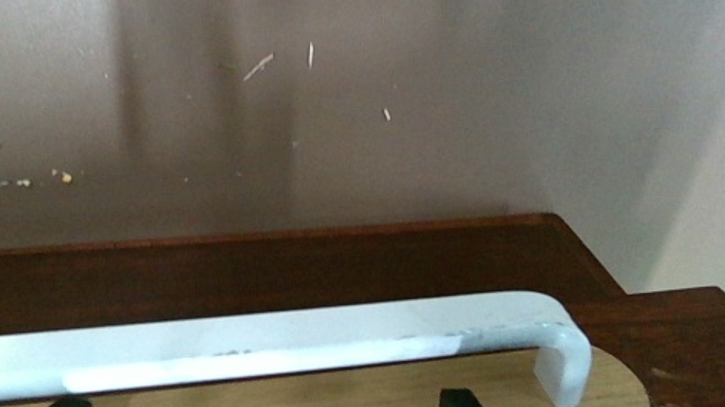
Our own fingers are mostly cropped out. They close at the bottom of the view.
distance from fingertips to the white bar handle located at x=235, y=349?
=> It measures 1.2 inches.
